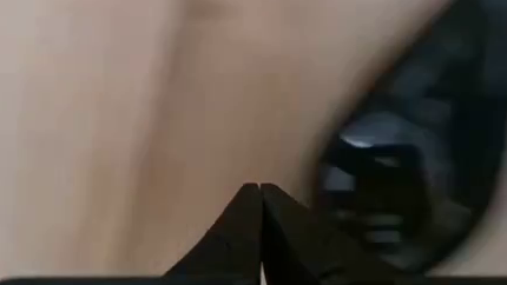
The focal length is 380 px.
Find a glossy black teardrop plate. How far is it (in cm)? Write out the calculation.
Location: (410, 157)
Edges: (402, 55), (505, 144)
Size in pixels = sqrt((505 - 402)**2 + (144 - 55)**2) = 136 px
Actual size ~ 3.9 cm
Distance = focal length * actual size / size in pixels = 380 * 3.9 / 136 = 10.9 cm
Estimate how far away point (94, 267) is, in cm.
12.1
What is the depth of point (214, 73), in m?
0.113
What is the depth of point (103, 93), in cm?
11.5
